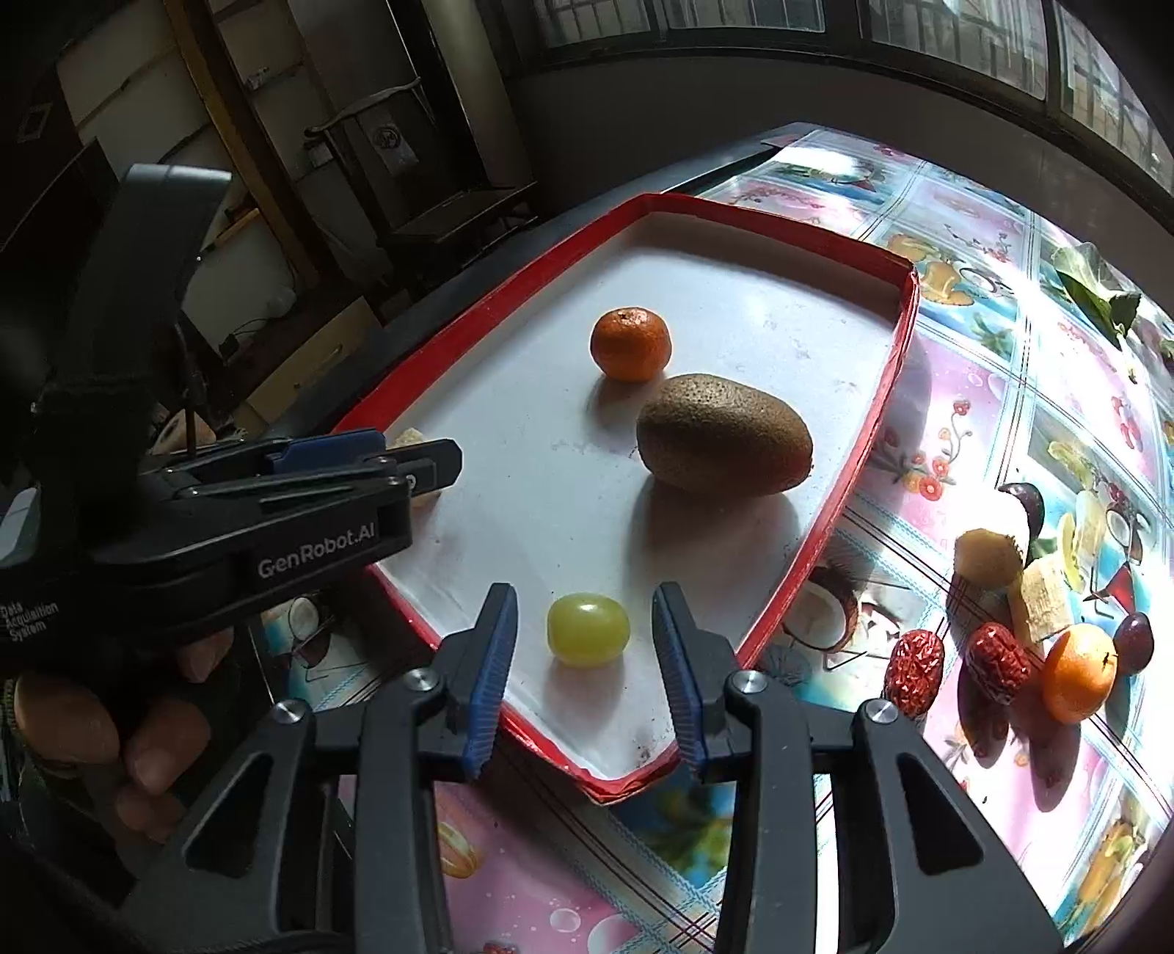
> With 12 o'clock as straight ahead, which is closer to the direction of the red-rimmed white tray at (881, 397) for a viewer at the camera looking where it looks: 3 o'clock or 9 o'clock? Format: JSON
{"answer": "3 o'clock"}
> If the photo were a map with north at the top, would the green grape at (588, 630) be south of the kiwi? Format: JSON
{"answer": "yes"}
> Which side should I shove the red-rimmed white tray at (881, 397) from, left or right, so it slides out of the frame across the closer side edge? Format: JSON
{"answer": "left"}
